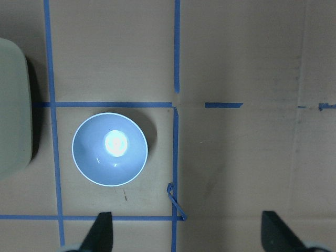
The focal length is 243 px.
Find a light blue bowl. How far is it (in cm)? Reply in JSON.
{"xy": [109, 149], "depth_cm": 49.0}
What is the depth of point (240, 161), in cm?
49.3
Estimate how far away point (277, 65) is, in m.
0.460
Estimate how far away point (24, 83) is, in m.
0.431
